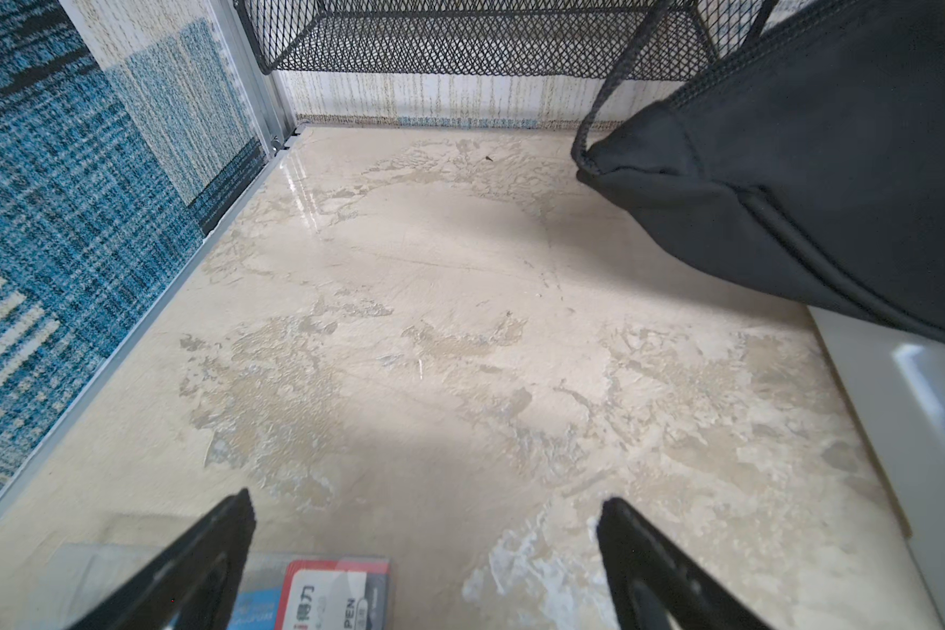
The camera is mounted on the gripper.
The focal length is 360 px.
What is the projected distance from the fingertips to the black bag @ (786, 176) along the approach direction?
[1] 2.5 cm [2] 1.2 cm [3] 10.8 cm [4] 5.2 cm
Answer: 4
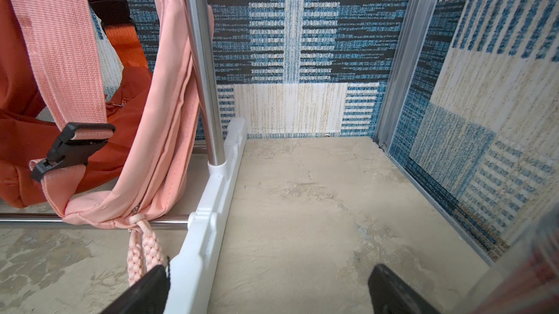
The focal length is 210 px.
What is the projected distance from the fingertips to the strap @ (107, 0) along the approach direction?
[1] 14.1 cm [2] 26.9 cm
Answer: 2
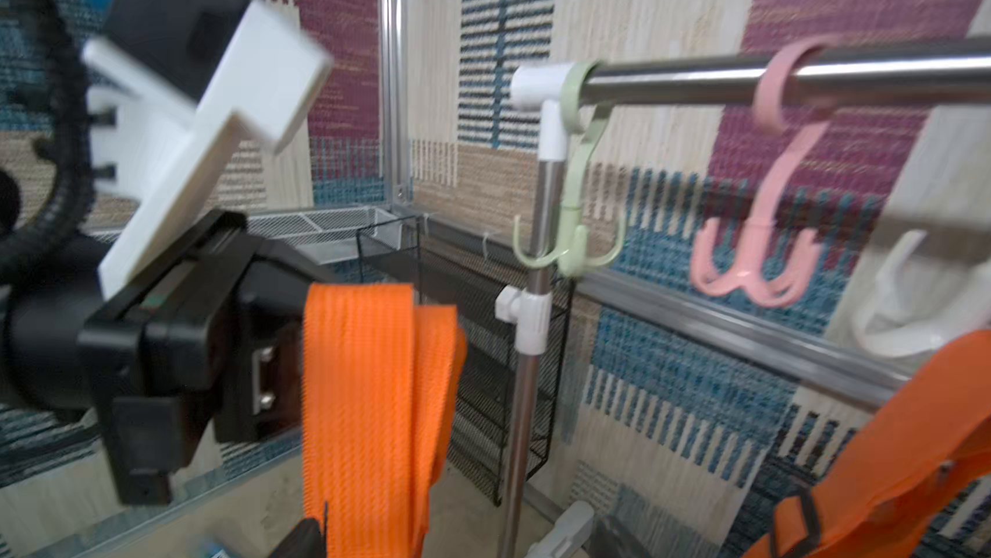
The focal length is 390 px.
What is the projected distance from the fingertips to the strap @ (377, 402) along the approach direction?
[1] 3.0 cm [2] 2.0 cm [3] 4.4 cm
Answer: 3
